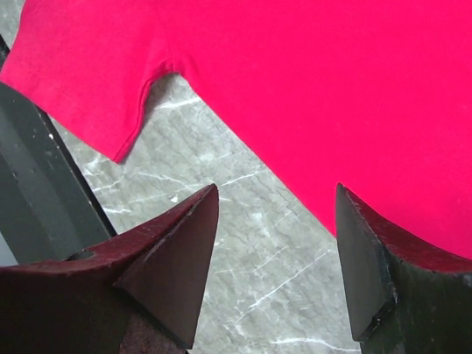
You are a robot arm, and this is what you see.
[request] How far from the tips of my gripper is the short sleeve in cm? Roughly is fine. Format: JSON
[reply] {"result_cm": 27}
[request] I want to know the distance between the gripper fingertips and the red cloth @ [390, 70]. (Unit: cm) Roughly is fine. Format: JSON
[reply] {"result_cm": 15}
